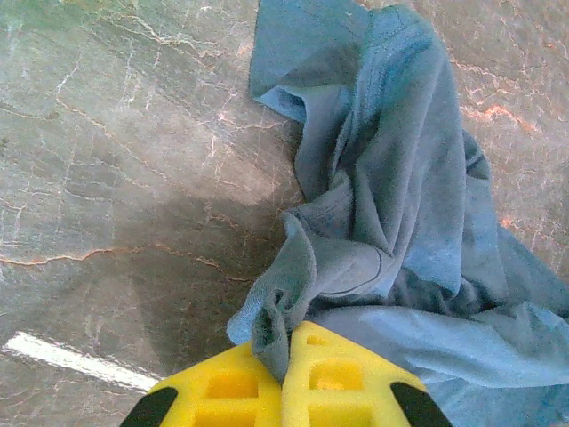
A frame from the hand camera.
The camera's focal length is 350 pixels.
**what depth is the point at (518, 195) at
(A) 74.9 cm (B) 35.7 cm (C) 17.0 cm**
B

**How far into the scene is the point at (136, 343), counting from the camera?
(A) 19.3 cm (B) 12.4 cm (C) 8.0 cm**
A

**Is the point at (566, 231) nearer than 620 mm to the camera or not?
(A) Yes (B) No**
A

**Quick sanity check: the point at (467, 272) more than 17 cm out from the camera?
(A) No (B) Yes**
B

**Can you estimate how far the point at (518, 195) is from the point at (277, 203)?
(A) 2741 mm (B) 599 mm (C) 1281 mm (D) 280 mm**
D

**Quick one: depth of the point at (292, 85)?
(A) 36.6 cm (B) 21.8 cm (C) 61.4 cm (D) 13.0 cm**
B

